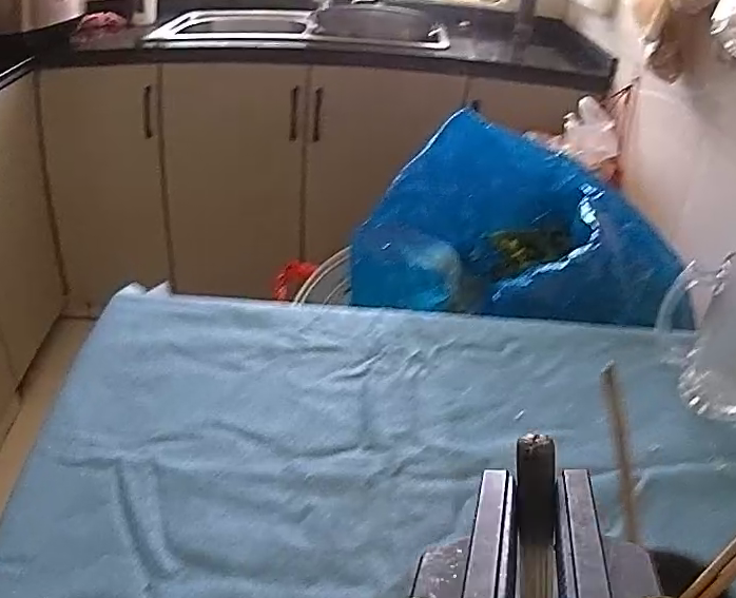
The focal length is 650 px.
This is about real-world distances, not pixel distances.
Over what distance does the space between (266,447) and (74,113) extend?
1.323 metres

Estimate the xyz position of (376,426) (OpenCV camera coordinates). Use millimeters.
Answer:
(6, 106, 537)

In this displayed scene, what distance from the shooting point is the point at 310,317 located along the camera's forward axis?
658 mm

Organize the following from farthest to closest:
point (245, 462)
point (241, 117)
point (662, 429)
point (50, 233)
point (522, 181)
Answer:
1. point (50, 233)
2. point (241, 117)
3. point (522, 181)
4. point (662, 429)
5. point (245, 462)

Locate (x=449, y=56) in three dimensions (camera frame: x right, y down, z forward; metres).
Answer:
(0.167, -0.557, 1.412)

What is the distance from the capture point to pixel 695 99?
985 mm

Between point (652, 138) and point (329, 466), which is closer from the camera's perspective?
point (329, 466)

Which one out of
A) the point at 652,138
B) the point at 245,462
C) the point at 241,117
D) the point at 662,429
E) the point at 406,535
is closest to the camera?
the point at 406,535

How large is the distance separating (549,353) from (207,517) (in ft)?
1.209

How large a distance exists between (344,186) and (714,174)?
2.976 feet

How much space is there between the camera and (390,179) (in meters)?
1.572

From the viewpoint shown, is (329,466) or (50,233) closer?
(329,466)

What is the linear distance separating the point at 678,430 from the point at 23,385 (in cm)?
163.9

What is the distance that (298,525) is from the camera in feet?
1.467

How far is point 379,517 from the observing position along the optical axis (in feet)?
1.501

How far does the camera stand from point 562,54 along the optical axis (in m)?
1.578

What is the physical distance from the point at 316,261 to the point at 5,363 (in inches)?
34.12

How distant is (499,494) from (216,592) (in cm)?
35.3

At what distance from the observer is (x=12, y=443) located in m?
1.428

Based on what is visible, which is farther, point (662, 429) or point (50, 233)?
point (50, 233)

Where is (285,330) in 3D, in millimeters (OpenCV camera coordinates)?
(-82, 30, 638)

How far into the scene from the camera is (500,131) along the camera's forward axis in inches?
33.40

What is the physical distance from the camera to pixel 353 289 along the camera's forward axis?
32.10 inches
